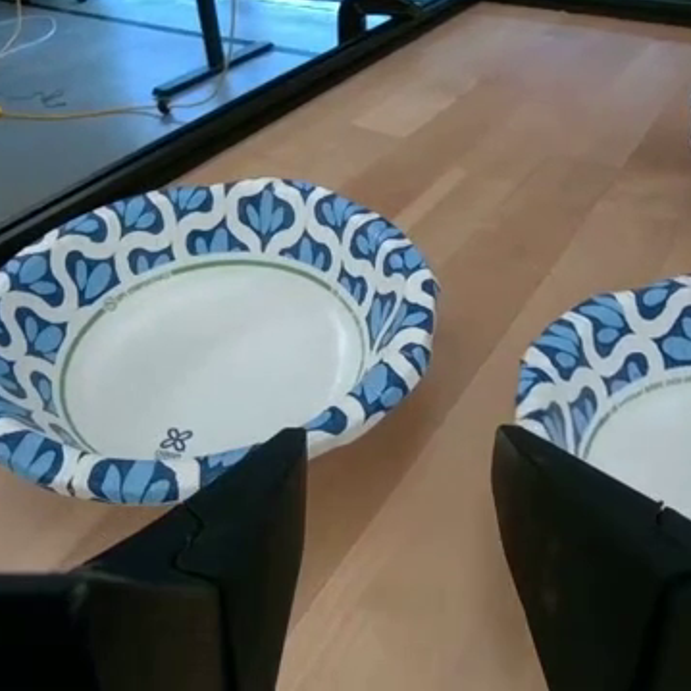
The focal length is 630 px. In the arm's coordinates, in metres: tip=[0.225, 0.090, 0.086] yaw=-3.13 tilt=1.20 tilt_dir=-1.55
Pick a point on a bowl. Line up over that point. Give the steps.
Bowl: pixel (210, 318)
Where the gripper would land: (390, 682)
Offset right in the picture ≈ -0.073 m
Offset up in the picture ≈ 0.152 m
Picture right, in the arm's axes = (cos(yaw), sin(yaw)) = (cos(-3.13), sin(-3.13)) = (-1.000, -0.012)
Picture up, in the arm's axes = (-sin(yaw), cos(yaw)) = (0.012, -1.000)
Move = offset right · picture right + offset up · picture up = -0.073 · (-1.000, -0.012) + 0.152 · (0.012, -1.000) = (0.075, -0.151) m
Goal = tip + move = (0.225, 0.090) + (0.075, -0.151) = (0.300, -0.061) m
Length of the move = √(0.075² + (-0.151)²) = 0.169 m
Lined up before the move (within 0.02 m)? 0.169 ≥ 0.02, so no
